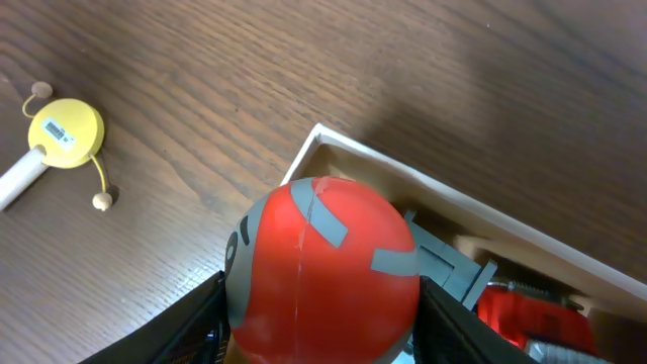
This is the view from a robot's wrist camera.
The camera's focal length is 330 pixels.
what is distance of the red toy @ (530, 319) to the camera
A rough figure will do. 157 mm.
Looking at this photo, would you say point (35, 37) is nearer to the camera than the grey toy @ (444, 264)? No.
How much is the distance from the grey toy @ (444, 264) to the red toy @ (530, 319)? A rough figure will do. 56 mm.
